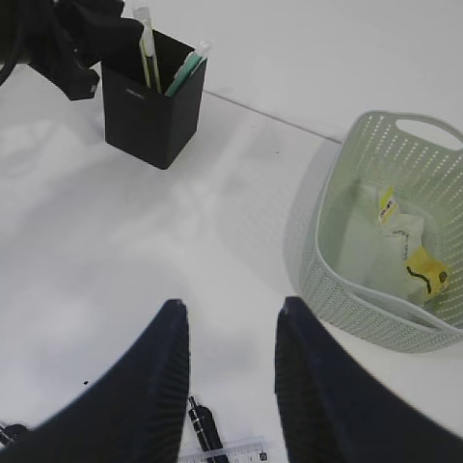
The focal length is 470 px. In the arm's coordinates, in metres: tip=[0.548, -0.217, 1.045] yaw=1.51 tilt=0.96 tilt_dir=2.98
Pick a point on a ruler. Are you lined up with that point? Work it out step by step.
Ruler: at (236, 449)
Where the gripper would land if it went straight down: (169, 428)
Offset right in the picture ≈ 0.049 m
Offset up in the picture ≈ -0.014 m
Picture right, in the arm's axes = (cos(yaw), sin(yaw)) = (cos(1.51), sin(1.51)) = (0.061, 0.998)
Picture up, in the arm's axes = (-sin(yaw), cos(yaw)) = (-0.998, 0.061)
Move = offset right × picture right + offset up × picture up = 0.049 × (0.061, 0.998) + (-0.014) × (-0.998, 0.061) = (0.017, 0.048) m
Target = tip + move = (0.548, -0.217) + (0.017, 0.048) = (0.565, -0.169) m
Length of the move = √(0.017² + 0.048²) = 0.051 m
Lined up (within 0.02 m)? 0.051 ≥ 0.02, so no
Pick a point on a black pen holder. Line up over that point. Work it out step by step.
Black pen holder: at (150, 125)
Where the gripper would land if it went straight down: (169, 428)
Offset right in the picture ≈ -0.034 m
Offset up in the picture ≈ 0.260 m
Picture right, in the arm's axes = (cos(yaw), sin(yaw)) = (cos(1.51), sin(1.51)) = (0.061, 0.998)
Picture up, in the arm's axes = (-sin(yaw), cos(yaw)) = (-0.998, 0.061)
Move = offset right × picture right + offset up × picture up = -0.034 × (0.061, 0.998) + 0.260 × (-0.998, 0.061) = (-0.262, -0.018) m
Target = tip + move = (0.548, -0.217) + (-0.262, -0.018) = (0.286, -0.235) m
Length of the move = √((-0.262)² + (-0.018)²) = 0.263 m
Lined up before moving (within 0.02 m)? 0.263 ≥ 0.02, so no
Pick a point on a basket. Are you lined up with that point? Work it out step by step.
Basket: at (450, 187)
Where the gripper would land if it went straight down: (169, 428)
Offset right in the picture ≈ 0.273 m
Offset up in the picture ≈ 0.224 m
Picture right, in the arm's axes = (cos(yaw), sin(yaw)) = (cos(1.51), sin(1.51)) = (0.061, 0.998)
Picture up, in the arm's axes = (-sin(yaw), cos(yaw)) = (-0.998, 0.061)
Move = offset right × picture right + offset up × picture up = 0.273 × (0.061, 0.998) + 0.224 × (-0.998, 0.061) = (-0.207, 0.286) m
Target = tip + move = (0.548, -0.217) + (-0.207, 0.286) = (0.341, 0.069) m
Length of the move = √((-0.207)² + 0.286²) = 0.353 m
Lined up (within 0.02 m)? 0.353 ≥ 0.02, so no
